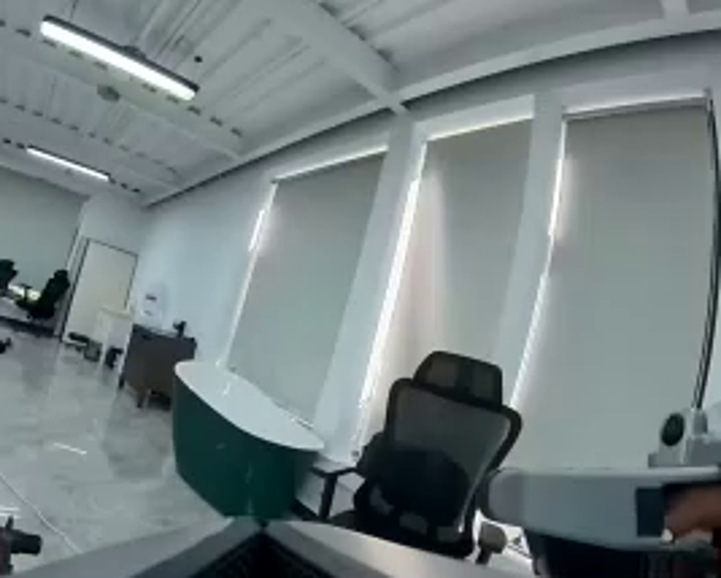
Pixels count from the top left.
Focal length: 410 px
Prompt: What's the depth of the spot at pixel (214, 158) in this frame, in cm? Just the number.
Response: 454.5

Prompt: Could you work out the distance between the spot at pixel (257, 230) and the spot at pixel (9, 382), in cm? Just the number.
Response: 275.1

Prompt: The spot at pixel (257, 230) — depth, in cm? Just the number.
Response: 392.2

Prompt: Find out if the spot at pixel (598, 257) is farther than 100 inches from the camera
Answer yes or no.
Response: no

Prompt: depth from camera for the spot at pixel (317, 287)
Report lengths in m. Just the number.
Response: 3.205

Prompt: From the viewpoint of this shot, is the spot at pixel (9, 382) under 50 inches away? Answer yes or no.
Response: no

